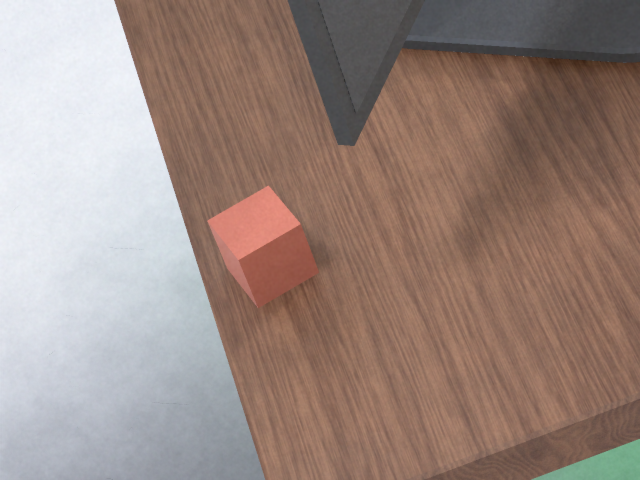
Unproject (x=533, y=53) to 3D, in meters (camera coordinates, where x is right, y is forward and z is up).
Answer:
(0.109, 1.178, 0.095)

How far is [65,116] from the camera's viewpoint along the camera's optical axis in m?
2.640

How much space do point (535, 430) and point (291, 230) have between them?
159 mm

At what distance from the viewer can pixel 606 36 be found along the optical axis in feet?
3.821

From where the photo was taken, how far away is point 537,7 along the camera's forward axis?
1.194 metres

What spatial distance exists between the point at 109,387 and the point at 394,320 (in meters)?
1.275

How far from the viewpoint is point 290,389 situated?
3.505 ft

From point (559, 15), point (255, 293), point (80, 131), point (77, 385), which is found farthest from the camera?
point (80, 131)

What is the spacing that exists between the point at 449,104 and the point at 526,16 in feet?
0.209

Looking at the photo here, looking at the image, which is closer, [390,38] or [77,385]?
[390,38]

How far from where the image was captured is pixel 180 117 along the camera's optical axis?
1.222 meters

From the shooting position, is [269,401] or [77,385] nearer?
[269,401]

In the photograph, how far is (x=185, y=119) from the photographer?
48.01 inches

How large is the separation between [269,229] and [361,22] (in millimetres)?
136

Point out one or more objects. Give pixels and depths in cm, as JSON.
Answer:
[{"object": "cube", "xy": [263, 246], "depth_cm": 108.9}]

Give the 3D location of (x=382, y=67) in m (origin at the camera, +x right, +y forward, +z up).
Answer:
(0.028, 1.028, 0.077)

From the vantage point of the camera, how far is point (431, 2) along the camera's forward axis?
1218 millimetres

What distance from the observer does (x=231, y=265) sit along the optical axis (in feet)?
3.660
